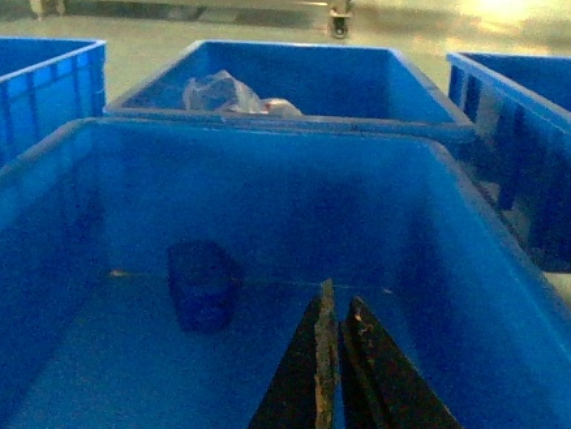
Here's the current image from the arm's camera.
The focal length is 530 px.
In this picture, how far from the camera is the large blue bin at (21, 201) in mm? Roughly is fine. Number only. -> 360
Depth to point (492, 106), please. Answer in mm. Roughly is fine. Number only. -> 695
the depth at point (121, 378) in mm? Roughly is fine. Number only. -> 404
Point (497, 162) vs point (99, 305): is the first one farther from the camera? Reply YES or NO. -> YES
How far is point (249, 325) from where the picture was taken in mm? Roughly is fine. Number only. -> 460
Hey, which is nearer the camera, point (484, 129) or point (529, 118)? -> point (529, 118)
